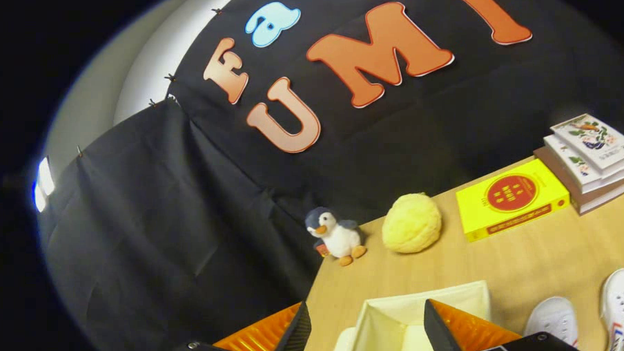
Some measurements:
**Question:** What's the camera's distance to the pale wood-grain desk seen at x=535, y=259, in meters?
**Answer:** Roughly 0.227 meters from the viewpoint.

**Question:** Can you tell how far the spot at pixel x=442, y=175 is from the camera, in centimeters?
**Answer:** It's roughly 67.5 centimeters from the lens.

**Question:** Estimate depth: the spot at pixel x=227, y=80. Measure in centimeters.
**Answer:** It's 85.2 centimeters away.

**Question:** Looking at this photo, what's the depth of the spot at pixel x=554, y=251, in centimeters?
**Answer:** Its depth is about 20.3 centimeters.

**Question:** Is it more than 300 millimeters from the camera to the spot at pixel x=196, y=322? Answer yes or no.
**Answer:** yes

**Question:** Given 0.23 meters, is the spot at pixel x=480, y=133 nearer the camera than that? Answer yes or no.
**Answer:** no

